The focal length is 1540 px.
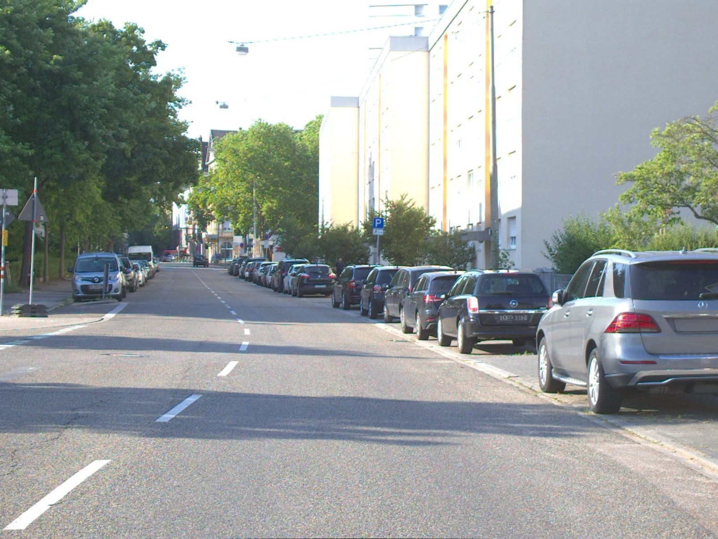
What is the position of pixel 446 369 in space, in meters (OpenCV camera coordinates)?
(1.36, 1.55, 23.83)

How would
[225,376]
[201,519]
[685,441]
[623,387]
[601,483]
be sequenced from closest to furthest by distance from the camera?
1. [201,519]
2. [601,483]
3. [685,441]
4. [623,387]
5. [225,376]

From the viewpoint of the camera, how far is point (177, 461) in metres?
11.7

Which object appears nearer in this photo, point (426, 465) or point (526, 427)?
point (426, 465)

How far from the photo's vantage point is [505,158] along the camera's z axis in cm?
7361

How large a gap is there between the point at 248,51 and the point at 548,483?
43.6 metres

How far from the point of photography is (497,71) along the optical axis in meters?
74.4

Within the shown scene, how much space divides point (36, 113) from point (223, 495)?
115ft

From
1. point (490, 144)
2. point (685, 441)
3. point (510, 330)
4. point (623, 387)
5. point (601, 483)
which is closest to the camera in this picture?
point (601, 483)

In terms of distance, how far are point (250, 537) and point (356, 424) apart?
21.4 ft

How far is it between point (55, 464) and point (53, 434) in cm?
206

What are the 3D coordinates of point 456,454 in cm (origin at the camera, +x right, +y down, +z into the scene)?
(81, 153, 1283)

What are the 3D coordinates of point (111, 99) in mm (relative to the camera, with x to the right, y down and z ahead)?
(-7076, -4828, 43929)

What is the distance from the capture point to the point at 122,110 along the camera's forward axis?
148ft

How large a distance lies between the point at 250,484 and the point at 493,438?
4098 mm

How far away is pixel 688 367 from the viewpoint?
15.6 metres

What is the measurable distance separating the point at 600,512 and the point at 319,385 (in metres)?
9.97

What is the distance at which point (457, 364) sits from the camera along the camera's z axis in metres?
25.3

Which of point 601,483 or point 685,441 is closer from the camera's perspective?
point 601,483

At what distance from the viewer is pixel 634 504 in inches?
402

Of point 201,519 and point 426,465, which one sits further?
point 426,465

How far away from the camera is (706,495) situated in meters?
10.9

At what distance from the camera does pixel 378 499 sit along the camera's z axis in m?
10.1
